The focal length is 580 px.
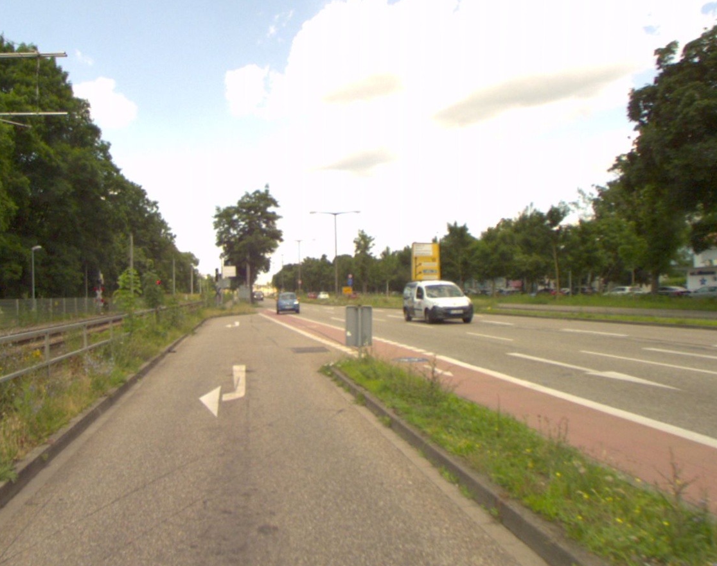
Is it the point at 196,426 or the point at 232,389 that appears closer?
the point at 196,426

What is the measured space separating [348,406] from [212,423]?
1.94m

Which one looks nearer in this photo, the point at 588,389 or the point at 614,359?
the point at 588,389

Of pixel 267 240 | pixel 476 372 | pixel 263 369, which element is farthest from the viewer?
pixel 267 240

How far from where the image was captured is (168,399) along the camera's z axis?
901cm

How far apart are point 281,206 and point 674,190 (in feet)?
133

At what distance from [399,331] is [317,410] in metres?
13.3

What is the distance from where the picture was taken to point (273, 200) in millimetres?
62045

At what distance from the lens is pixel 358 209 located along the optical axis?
65385 mm

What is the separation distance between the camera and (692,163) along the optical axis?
28.6 m

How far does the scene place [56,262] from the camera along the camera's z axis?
3920cm

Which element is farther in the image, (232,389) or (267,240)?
(267,240)

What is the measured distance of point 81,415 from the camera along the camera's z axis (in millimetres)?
6830

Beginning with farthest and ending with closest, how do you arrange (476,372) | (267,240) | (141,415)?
(267,240) → (476,372) → (141,415)

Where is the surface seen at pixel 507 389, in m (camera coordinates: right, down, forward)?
(2.15, 1.65, 9.46)

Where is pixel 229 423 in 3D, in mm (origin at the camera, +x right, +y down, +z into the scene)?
(-1721, 1814, 7296)

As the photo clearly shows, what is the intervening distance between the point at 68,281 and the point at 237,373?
33.1m

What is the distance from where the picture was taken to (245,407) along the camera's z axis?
8.17 metres

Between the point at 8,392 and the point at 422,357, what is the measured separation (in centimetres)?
927

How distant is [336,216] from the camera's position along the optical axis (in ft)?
213

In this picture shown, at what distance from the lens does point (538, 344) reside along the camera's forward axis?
1609 centimetres

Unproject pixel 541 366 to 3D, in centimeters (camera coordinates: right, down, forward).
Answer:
(331, 161, 1194)

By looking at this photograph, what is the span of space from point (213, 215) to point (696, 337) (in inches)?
2059
